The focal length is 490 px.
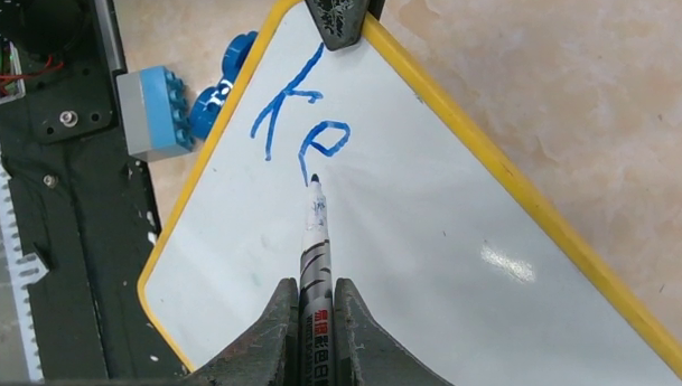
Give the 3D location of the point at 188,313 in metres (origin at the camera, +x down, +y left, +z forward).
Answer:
(0.080, 0.100, 0.313)

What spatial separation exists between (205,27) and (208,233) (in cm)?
21.8

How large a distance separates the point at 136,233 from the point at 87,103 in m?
0.114

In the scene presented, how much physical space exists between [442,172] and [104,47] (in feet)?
1.150

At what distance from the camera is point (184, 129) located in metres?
0.377

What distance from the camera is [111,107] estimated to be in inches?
15.55

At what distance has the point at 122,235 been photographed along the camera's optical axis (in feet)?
1.274

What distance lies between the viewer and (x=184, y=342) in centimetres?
33.2

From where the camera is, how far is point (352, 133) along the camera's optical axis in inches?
7.47

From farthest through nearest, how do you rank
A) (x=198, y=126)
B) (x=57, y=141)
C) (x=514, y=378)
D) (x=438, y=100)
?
(x=57, y=141), (x=198, y=126), (x=514, y=378), (x=438, y=100)

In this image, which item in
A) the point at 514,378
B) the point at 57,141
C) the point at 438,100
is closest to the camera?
the point at 438,100

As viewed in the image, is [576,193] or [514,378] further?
[576,193]

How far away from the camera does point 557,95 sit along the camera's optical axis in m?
0.378

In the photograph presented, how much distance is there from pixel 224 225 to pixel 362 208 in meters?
0.092

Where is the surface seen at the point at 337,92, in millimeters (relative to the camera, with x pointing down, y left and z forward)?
(-38, 1, 187)

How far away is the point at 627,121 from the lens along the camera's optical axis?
372 millimetres

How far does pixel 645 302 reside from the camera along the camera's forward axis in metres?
0.353

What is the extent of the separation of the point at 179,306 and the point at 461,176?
22.5 cm

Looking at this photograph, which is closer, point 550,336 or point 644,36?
point 550,336

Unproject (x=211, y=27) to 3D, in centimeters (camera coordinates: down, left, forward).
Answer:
(-13.7, 10.8, 40.9)

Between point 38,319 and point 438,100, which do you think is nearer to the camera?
point 438,100

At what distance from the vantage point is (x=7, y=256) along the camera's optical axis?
39.0 cm

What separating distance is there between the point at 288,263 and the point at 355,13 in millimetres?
125
